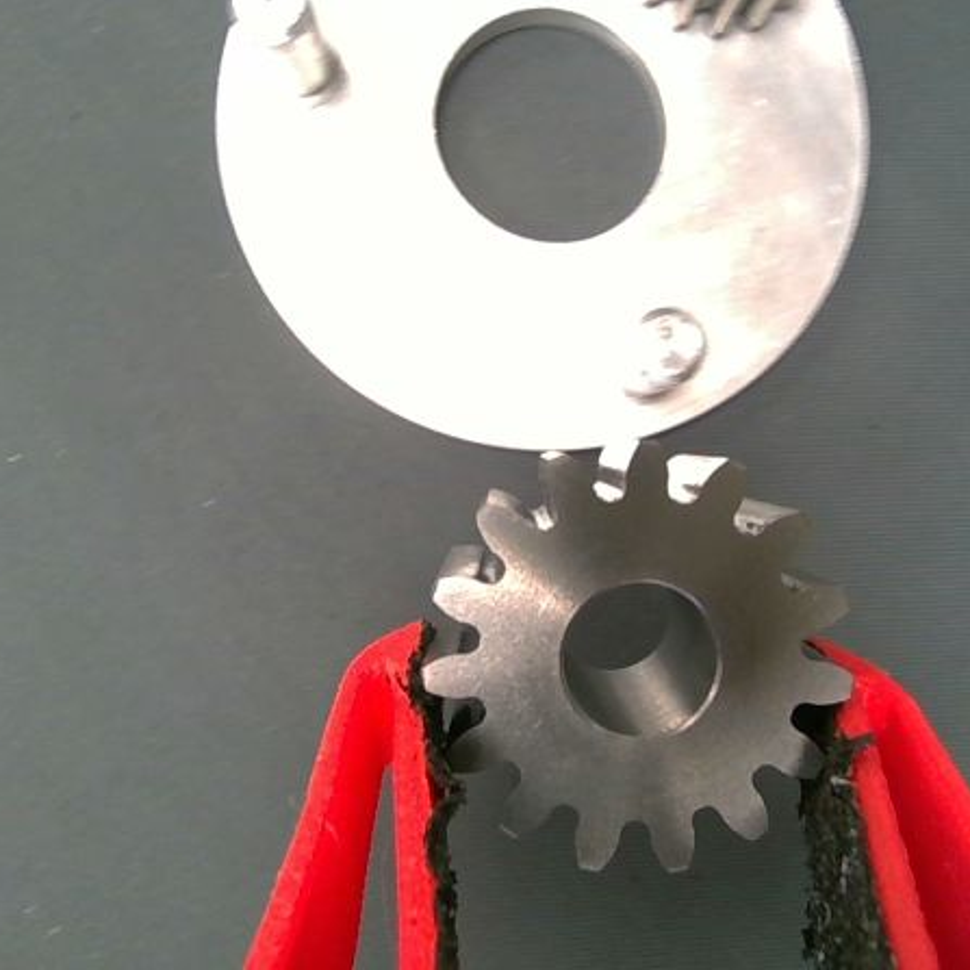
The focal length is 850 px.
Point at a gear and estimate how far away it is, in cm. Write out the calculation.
Position in the image: (654, 732)
Edge pixels: (444, 565), (800, 732)
Apparent size = sqrt((800 - 444)^2 + (732 - 565)^2) = 393 px
True size: about 3.9 cm
Distance = focal length * true size / apparent size = 850 * 3.9 / 393 = 8.4 cm
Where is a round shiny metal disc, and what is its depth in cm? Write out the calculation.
Position in the image: (500, 339)
Edge pixels: (226, 188), (862, 188)
Apparent size = 862 - 226 = 636 px
True size: about 13.0 cm
Distance = focal length * true size / apparent size = 850 * 13.0 / 636 = 17.4 cm
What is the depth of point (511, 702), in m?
0.082
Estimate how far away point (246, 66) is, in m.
0.166
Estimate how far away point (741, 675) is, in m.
0.083
